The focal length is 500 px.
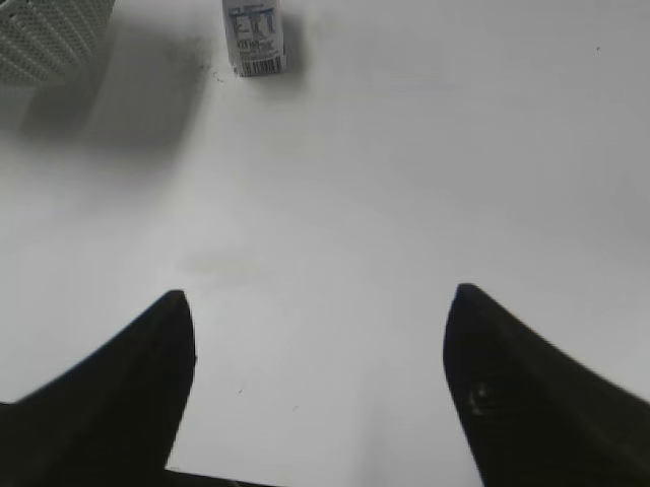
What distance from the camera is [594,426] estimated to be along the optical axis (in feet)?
0.219

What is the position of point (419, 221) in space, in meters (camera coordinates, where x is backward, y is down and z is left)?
(-0.393, -0.003, -0.073)

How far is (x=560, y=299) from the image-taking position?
37.4 centimetres

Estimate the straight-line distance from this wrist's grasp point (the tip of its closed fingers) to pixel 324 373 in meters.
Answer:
0.240

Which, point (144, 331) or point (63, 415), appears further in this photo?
point (144, 331)

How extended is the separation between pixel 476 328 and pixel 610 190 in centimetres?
37.1

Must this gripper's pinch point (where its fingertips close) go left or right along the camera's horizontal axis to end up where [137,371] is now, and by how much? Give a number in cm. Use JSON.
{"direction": "left", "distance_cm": 3.1}

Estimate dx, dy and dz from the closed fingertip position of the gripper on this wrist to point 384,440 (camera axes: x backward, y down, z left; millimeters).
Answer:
(-212, 118, -39)

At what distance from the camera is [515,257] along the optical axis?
0.386 metres

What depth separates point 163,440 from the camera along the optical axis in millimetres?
100

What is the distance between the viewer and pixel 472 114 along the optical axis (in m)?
0.432

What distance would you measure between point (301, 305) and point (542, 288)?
7.17 inches

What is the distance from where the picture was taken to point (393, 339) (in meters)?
0.359

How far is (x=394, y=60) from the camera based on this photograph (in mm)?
449

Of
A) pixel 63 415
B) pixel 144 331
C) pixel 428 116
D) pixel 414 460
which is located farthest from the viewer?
pixel 428 116

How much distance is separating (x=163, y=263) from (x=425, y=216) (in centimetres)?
20.4

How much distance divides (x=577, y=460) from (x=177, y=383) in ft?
0.251

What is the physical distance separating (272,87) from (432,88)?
140 millimetres

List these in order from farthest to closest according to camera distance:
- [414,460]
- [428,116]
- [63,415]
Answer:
[428,116] → [414,460] → [63,415]

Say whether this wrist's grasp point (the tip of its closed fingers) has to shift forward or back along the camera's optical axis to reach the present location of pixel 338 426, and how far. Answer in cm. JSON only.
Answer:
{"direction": "forward", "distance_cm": 21.4}

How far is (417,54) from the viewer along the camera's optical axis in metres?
0.452

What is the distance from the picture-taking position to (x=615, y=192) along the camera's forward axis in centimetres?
40.9

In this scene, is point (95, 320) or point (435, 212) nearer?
point (95, 320)

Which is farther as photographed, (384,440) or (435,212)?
(435,212)

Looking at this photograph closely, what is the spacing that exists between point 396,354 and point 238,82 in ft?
0.860

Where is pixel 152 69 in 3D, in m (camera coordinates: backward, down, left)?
(-0.434, -0.135, 0.151)

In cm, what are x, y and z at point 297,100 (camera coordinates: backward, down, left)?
(-43.0, -10.7, 2.6)
